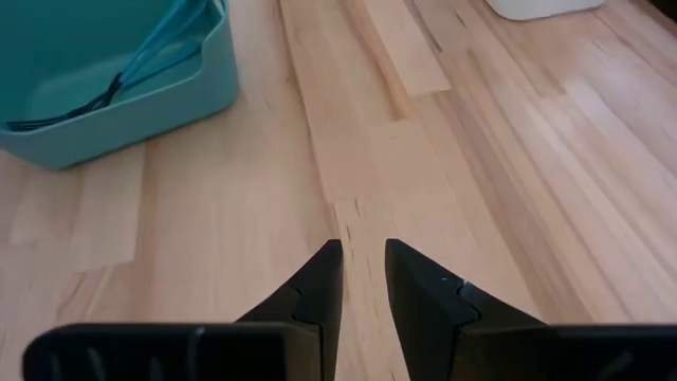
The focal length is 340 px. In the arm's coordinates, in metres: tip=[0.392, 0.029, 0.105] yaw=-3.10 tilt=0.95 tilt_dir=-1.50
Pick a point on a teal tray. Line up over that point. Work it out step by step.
Teal tray: at (71, 40)
Spot straight below the gripper: (363, 331)
Gap right in the picture: about -0.255 m
Gap up in the picture: about 0.243 m
Picture right, in the arm's axes = (cos(yaw), sin(yaw)) = (cos(-3.10), sin(-3.10)) = (-0.999, -0.042)
Picture up, in the arm's axes = (-sin(yaw), cos(yaw)) = (0.042, -0.999)
Move = gap right * picture right + gap up * picture up = -0.255 * (-0.999, -0.042) + 0.243 * (0.042, -0.999) = (0.265, -0.232) m
Target = tip + move = (0.392, 0.029) + (0.265, -0.232) = (0.657, -0.203) m
Distance to move = sqrt(0.265^2 + (-0.232)^2) = 0.352 m
Lined up already (within 0.02 m)? 0.352 >= 0.02, so no
